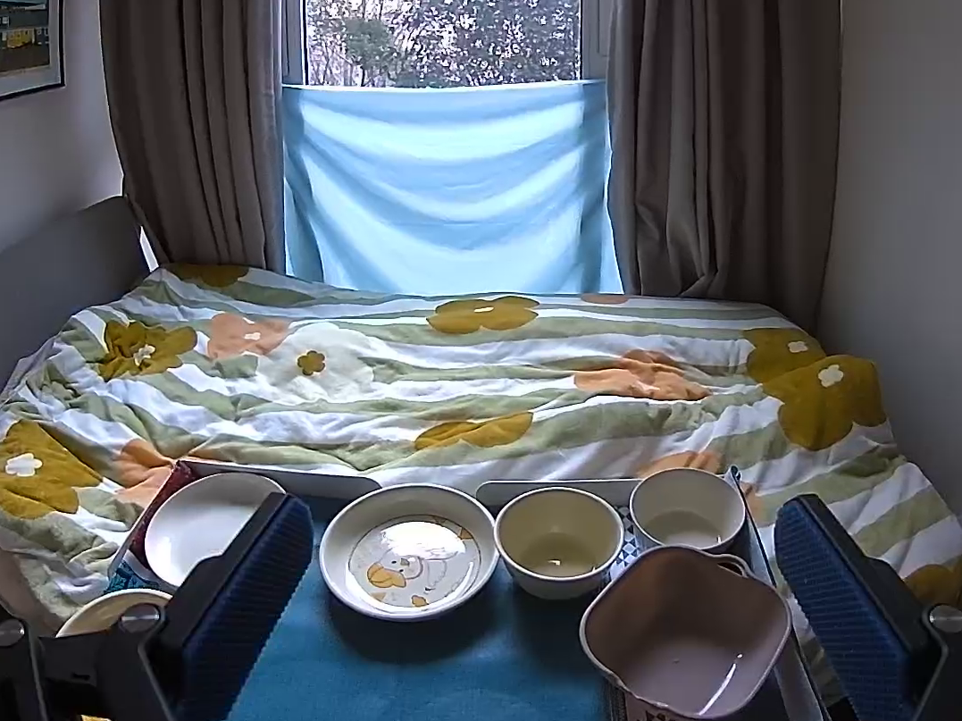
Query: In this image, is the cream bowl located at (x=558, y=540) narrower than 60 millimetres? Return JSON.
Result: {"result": false}
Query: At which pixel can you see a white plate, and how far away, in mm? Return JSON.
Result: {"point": [204, 527], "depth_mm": 504}
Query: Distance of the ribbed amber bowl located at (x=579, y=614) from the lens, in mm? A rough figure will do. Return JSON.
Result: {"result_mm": null}
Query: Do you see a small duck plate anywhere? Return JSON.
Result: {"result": true}
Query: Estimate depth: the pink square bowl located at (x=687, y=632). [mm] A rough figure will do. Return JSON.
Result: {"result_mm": 421}
